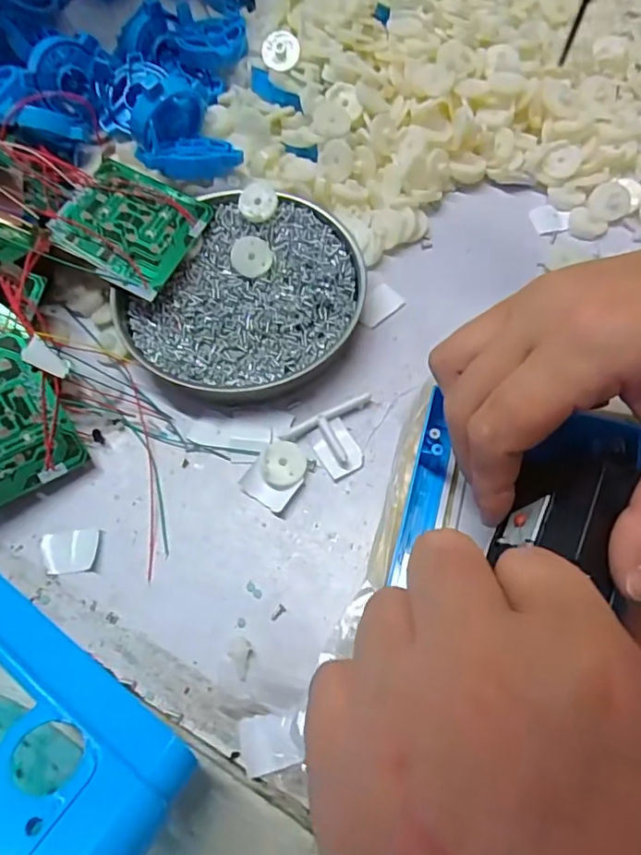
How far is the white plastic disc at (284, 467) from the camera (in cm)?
27.3
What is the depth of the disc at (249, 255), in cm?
32.0
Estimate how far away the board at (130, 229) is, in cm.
31.0
